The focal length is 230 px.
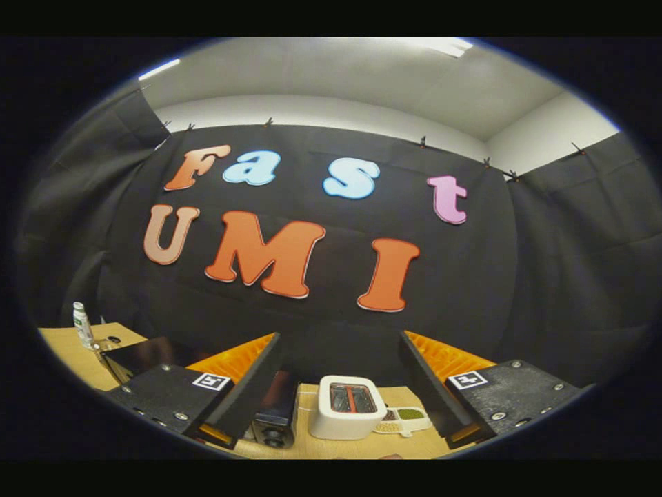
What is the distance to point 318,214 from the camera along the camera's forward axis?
0.784m

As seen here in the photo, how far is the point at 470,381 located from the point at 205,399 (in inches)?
4.16

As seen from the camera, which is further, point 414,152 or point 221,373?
point 414,152

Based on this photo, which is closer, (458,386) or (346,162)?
(458,386)

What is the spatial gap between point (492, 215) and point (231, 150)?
48.62 inches

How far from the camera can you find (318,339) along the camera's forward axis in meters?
0.662

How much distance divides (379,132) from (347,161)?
4.621ft

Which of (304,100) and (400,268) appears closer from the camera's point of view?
(400,268)

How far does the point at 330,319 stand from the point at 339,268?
19.1 centimetres

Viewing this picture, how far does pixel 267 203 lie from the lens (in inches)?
31.34

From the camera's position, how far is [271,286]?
70.7 cm

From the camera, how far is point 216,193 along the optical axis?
31.89 inches

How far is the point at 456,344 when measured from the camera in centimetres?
65.9

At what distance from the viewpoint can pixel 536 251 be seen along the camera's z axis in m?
0.691

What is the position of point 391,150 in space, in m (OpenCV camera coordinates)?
(0.260, -0.504, 0.891)

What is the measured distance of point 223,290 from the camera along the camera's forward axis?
0.699 m

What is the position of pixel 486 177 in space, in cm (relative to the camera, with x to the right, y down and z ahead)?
(77.5, -42.7, 89.0)
